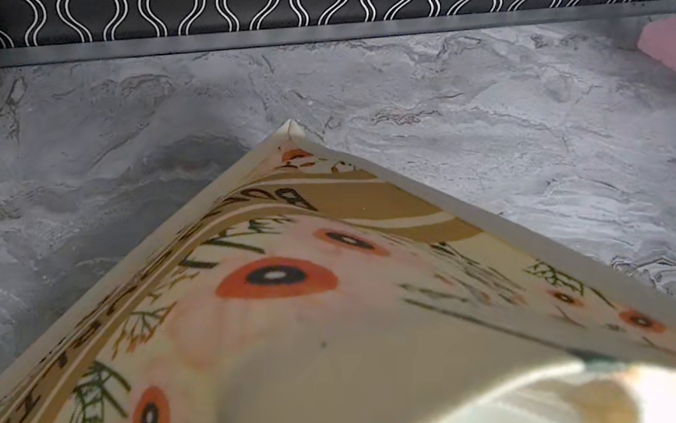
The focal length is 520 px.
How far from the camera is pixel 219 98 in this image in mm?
513

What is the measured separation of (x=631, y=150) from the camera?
620 mm

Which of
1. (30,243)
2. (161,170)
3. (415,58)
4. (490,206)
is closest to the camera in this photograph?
(30,243)

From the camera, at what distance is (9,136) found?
437 millimetres

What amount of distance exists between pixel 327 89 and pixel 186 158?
0.17 m

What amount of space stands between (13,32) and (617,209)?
2.068 ft

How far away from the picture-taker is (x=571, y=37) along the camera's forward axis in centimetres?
67.1

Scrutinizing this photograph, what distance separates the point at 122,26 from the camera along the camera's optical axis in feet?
1.68

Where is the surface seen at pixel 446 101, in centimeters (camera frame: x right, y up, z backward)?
(10.8, 11.1, -58.6)

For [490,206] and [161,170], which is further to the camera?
[490,206]

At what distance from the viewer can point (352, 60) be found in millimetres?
576

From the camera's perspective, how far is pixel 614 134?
2.047 feet

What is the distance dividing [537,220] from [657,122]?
202 millimetres

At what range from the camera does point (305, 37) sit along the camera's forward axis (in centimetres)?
57.6

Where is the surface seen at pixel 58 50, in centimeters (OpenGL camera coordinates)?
(-29.0, 15.6, -48.8)

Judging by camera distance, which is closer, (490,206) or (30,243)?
(30,243)

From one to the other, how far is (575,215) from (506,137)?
0.309 feet

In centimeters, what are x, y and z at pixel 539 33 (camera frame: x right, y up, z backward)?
(22.5, 19.6, -66.0)

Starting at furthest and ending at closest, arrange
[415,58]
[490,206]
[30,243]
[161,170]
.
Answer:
[415,58] → [490,206] → [161,170] → [30,243]

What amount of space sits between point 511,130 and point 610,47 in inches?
7.44

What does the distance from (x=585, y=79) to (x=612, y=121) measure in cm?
5.3

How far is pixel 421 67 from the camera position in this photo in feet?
1.96
